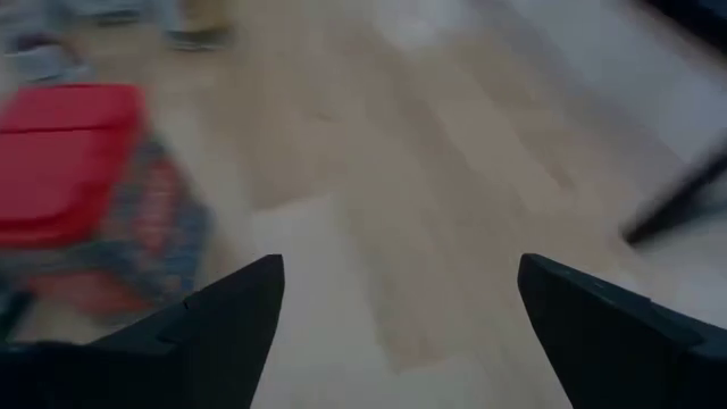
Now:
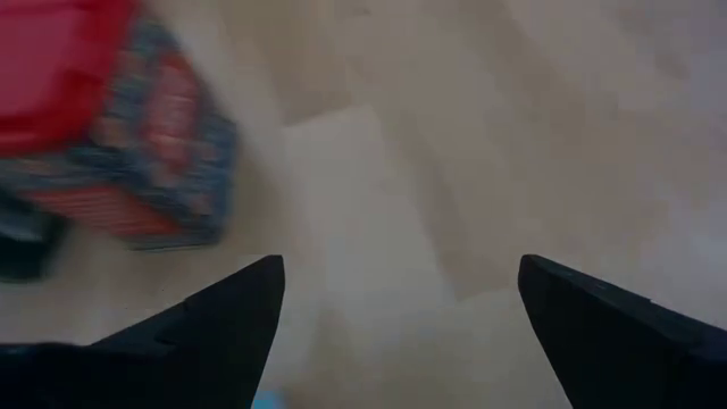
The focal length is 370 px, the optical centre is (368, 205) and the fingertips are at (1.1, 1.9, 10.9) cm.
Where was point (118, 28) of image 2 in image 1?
[124, 147]
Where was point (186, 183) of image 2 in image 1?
[162, 266]
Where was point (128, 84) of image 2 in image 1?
[125, 189]
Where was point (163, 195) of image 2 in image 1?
[142, 279]
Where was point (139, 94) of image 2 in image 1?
[132, 196]
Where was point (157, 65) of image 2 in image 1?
[149, 170]
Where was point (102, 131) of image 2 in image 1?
[99, 230]
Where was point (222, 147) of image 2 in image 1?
[194, 231]
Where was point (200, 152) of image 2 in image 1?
[176, 238]
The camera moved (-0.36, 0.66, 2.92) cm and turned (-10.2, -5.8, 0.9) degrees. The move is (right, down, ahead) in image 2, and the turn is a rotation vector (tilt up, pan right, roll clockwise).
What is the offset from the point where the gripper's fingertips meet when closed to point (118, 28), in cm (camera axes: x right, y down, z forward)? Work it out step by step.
Same point in image 1: (124, 147)
Lens distortion: small
Without the rotation = (124, 147) rotated by (10.2, 5.8, -0.9) degrees = (164, 86)
Shift in y = 86 - 28 = 58 px
Pixels from centre = 86 - 205 = -119 px
Depth = (focal length · move down - pixels from centre · move ahead) / shift = (370 · 0.66 - (-119) · 2.92) / 58 = (244.2 - (-347.48)) / 58 = 591.68 / 58 = 10.2 cm
Right of the camera ≈ -7.0 cm
Down from the camera ≈ -5.0 cm
From the fingertips = (right, down, depth) - fingertips = (-7.0, -5.0, 10.2) - (1.1, 1.9, 10.9) = (-8.1, -6.9, -0.7) cm
Is that point where the fingertips would close? no
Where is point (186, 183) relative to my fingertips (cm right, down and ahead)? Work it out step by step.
Same point in image 1: (162, 266)
Lens distortion: small
Without the rotation = (162, 266) rotated by (10.2, 5.8, -0.9) degrees = (211, 201)
Shift in x = 211 - 186 = 25 px
Pixels from centre = 211 - 368 = -157 px
Depth = (focal length · move right - pixels from centre · move ahead) / shift = (370 · (-0.36) - (-157) · 2.92) / 25 = (-133.2 - (-458.44)) / 25 = 325.24 / 25 = 13.0 cm
Right of the camera = (x - centre x) · depth / focal length = (186 - 368) · 13.0 / 370 = -6.4 cm
Down from the camera = (y - centre y) · depth / focal length = (183 - 205) · 13.0 / 370 = -0.8 cm
From the fingertips = (right, down, depth) - fingertips = (-6.4, -0.8, 13.0) - (1.1, 1.9, 10.9) = (-7.5, -2.7, 2.1) cm
Is that point where the fingertips would close? no
